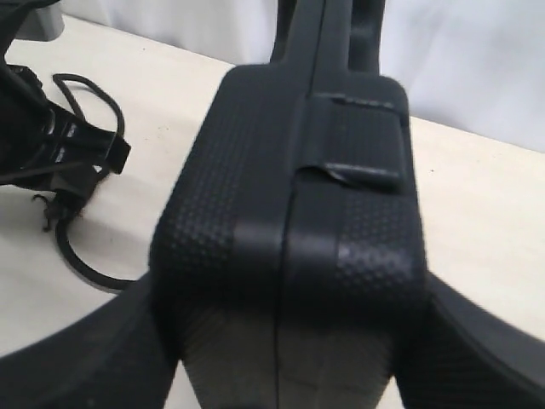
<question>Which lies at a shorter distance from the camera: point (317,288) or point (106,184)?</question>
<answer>point (317,288)</answer>
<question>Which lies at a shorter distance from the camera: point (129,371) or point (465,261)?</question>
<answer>point (129,371)</answer>
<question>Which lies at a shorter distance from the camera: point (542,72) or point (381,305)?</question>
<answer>point (381,305)</answer>
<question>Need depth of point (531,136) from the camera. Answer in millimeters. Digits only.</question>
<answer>514</answer>
